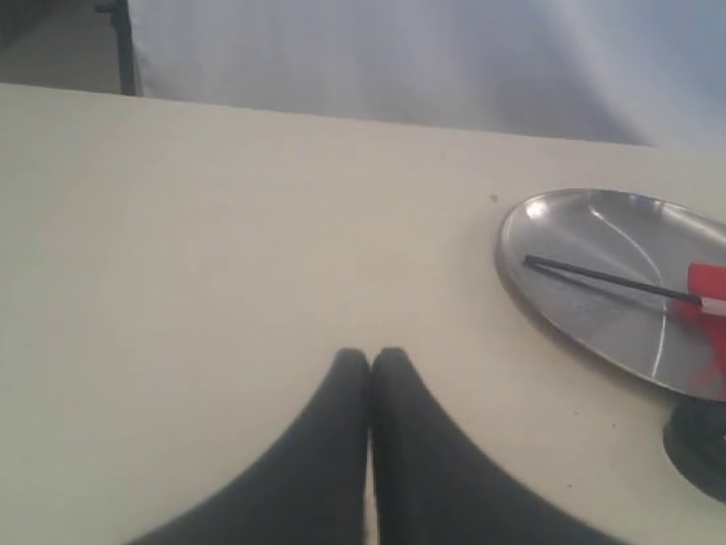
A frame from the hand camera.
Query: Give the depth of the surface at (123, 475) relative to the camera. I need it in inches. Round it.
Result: 12 inches.
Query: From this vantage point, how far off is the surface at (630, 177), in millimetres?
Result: 709 millimetres.
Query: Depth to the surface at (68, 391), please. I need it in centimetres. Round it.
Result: 34 centimetres.
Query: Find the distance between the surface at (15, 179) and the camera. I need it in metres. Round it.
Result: 0.50 metres.
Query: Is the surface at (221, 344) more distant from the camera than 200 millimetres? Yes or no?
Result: Yes.
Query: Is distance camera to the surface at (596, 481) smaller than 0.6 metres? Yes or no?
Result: Yes.
